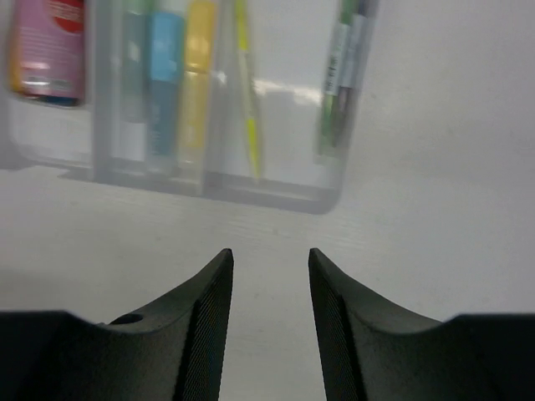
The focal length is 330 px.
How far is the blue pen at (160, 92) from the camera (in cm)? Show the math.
True span ≈ 2.0 cm
Opposite edges: (149, 92), (178, 93)
Span in the image = sqrt((178 - 149)^2 + (93 - 92)^2) = 29 px
Distance = focal length * true span / span in the image = 330 * 2.0 / 29 = 22.8 cm
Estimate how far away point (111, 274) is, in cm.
29.6
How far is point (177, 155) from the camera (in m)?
0.259
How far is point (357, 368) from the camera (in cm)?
6.4
